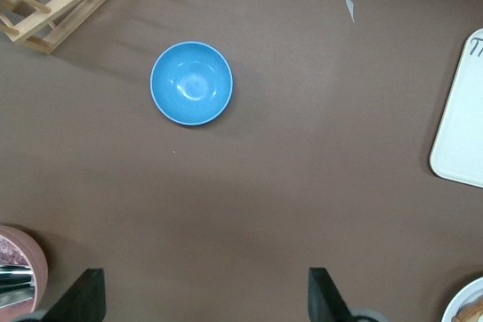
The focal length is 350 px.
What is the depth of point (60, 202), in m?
0.635
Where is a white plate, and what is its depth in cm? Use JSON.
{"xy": [480, 286], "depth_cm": 60.6}
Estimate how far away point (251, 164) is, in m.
0.616
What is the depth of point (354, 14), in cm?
58.5
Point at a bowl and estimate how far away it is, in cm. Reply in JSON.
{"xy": [192, 77], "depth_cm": 59.1}
